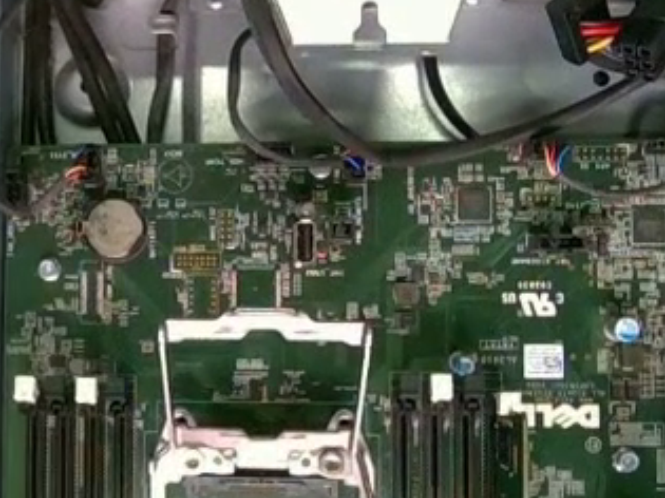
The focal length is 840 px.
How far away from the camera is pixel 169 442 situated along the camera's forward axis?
0.276m

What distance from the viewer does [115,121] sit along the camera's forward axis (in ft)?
0.977

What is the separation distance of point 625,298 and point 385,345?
0.082 m

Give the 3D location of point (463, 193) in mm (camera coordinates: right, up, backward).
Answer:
(43, 19, -294)

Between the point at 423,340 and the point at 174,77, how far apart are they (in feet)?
0.428

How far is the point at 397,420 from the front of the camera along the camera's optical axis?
0.283 metres

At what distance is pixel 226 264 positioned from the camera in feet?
0.940

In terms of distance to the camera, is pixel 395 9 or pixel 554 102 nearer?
pixel 395 9

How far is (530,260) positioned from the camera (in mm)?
294

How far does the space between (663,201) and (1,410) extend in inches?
9.33

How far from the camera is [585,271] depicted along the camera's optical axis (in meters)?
0.295

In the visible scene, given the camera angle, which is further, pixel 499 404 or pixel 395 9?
pixel 499 404

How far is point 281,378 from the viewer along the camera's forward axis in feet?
0.937

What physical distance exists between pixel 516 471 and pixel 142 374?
124 millimetres

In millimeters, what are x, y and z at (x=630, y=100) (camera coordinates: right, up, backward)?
(104, 52, -312)

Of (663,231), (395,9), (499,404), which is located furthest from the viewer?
(663,231)

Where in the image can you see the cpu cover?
[262, 332]

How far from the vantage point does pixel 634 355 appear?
290 millimetres
